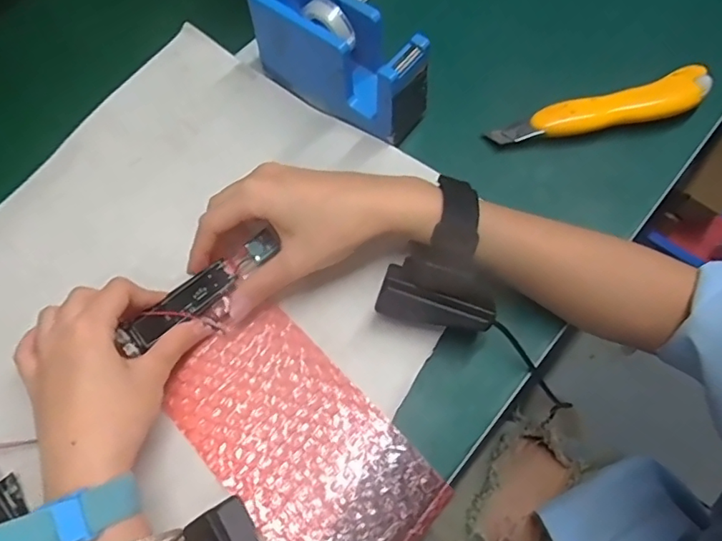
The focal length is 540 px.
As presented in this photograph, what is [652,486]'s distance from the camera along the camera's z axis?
1.473 ft

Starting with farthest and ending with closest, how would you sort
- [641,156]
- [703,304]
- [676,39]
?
[676,39] → [641,156] → [703,304]

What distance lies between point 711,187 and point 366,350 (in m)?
1.16

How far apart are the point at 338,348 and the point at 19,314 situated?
0.709 feet

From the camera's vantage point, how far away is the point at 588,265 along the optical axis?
320 millimetres

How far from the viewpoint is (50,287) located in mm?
380

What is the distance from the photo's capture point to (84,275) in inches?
15.15

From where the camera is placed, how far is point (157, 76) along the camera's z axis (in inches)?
16.79

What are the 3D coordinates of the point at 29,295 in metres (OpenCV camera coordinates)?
(-0.222, 0.017, 0.378)

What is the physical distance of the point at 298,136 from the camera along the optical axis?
42.1cm

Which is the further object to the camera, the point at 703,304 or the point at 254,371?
the point at 254,371

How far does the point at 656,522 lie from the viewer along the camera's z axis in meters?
0.43

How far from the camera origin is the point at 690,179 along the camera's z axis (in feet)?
3.90

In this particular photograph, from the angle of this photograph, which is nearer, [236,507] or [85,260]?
[236,507]

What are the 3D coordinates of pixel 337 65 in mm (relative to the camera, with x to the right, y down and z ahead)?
(-16, -141, 377)

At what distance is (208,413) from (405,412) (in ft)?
0.40

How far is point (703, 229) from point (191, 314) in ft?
3.74

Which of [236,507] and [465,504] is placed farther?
[465,504]

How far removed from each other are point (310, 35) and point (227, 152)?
0.350ft

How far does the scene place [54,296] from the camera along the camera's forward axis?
14.88 inches

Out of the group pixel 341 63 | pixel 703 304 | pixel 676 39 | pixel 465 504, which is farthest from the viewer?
pixel 676 39

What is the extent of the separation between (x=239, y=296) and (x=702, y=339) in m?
0.27

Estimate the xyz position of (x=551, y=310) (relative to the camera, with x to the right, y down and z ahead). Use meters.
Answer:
(0.124, 0.026, 0.347)
